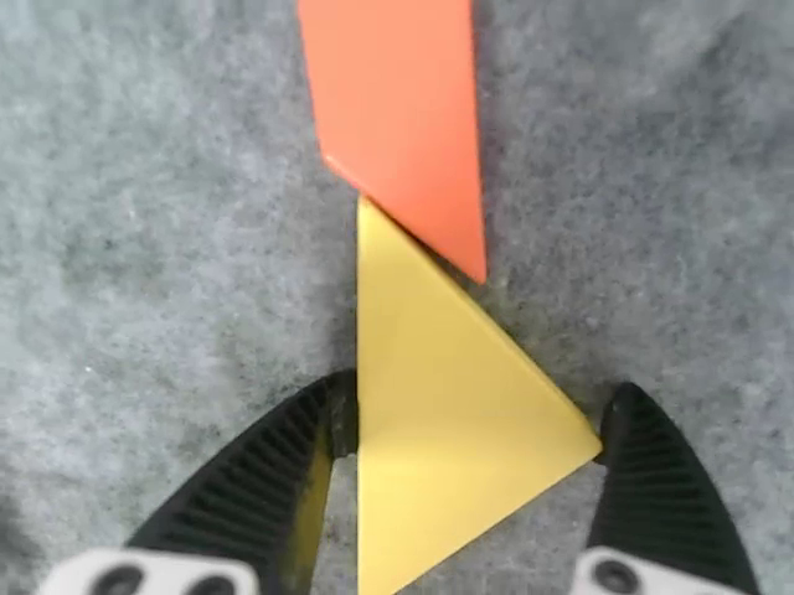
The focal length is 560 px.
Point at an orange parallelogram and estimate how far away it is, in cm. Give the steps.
Position in the image: (390, 65)
Endpoints: (321, 145), (477, 136)
Span in the image = √((477 − 321)² + (145 − 136)²) = 156 px
Actual span ≈ 2.5 cm
Depth = focal length × actual span ÷ span in the image = 560 × 2.5 ÷ 156 = 9.0 cm
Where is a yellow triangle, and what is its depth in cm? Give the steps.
Position in the image: (469, 430)
Endpoints: (359, 396), (565, 395)
Span in the image = √((565 − 359)² + (396 − 395)²) = 206 px
Actual span ≈ 4.0 cm
Depth = focal length × actual span ÷ span in the image = 560 × 4.0 ÷ 206 = 10.9 cm
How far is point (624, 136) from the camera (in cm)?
9.8
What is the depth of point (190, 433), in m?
0.121
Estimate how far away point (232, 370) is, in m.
0.116
